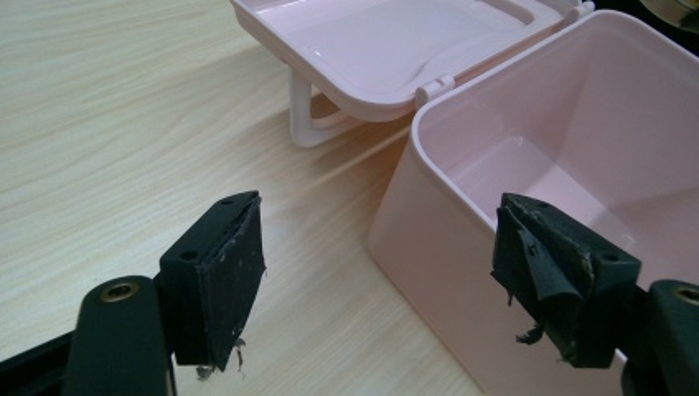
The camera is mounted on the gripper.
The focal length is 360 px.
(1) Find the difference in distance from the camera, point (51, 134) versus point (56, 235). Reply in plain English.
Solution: Approximately 3.6 centimetres.
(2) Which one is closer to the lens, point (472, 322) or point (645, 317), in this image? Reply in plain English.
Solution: Closer: point (645, 317)
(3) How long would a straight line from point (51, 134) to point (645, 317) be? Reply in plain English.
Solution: It comes to 35.5 centimetres.
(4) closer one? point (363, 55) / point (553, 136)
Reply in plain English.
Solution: It's point (363, 55).
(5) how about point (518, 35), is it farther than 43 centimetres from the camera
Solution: No
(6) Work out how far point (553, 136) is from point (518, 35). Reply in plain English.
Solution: Looks like 13.6 centimetres.
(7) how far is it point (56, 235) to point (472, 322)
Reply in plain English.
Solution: Approximately 26.6 centimetres.
